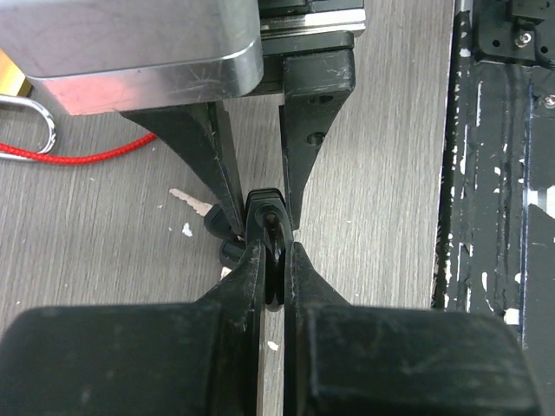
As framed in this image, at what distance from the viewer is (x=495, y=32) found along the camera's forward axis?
0.900ft

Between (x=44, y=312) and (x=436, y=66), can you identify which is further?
(x=436, y=66)

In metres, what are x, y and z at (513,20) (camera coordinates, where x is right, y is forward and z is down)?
(0.192, 0.274, -0.154)

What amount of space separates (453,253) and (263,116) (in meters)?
0.18

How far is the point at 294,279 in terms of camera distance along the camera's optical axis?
0.10 meters

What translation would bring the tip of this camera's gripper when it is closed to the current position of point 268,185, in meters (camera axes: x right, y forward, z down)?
(-0.005, 0.111, -0.036)

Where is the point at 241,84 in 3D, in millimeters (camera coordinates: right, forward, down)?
(-7, 62, -23)

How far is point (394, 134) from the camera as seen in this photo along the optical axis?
0.886ft

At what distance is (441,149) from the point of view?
0.27m

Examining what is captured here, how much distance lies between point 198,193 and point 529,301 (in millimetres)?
266

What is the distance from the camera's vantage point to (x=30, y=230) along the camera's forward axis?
249 mm

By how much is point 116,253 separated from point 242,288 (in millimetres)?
194

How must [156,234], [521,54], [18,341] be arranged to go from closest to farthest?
[18,341] < [156,234] < [521,54]

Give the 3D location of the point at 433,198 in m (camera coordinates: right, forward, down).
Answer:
(0.122, 0.266, -0.008)

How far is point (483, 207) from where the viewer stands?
0.875 ft

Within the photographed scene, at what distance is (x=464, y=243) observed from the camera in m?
0.26

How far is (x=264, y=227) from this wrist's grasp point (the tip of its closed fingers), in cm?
1.9

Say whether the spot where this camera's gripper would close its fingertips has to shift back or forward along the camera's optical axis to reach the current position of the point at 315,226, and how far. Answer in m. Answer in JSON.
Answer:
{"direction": "forward", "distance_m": 0.110}

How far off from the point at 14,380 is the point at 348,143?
25.9 cm

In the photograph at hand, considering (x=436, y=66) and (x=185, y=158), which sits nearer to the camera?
(x=185, y=158)

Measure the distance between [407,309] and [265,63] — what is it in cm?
9.9

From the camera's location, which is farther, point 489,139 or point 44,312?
point 489,139

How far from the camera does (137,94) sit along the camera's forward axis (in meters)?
0.06

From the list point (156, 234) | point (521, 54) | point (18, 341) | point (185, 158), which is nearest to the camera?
point (18, 341)

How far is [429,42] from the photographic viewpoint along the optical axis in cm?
28.0

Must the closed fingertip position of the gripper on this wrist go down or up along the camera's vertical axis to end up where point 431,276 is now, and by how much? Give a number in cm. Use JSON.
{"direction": "down", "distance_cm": 3.5}
